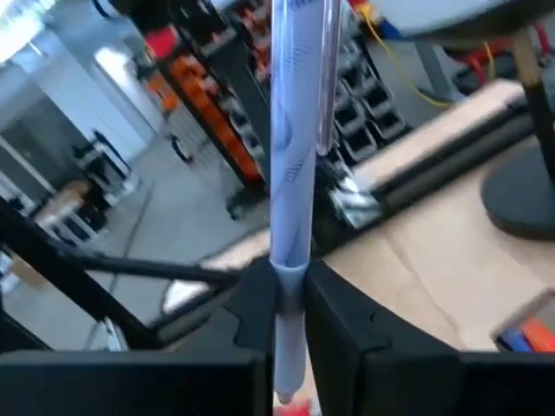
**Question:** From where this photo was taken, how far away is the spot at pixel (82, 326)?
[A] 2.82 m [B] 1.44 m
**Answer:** [A]

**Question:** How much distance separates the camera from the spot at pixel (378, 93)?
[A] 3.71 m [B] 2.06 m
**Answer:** [B]

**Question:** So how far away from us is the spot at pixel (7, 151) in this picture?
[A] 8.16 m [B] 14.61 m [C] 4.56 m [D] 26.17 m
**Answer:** [C]

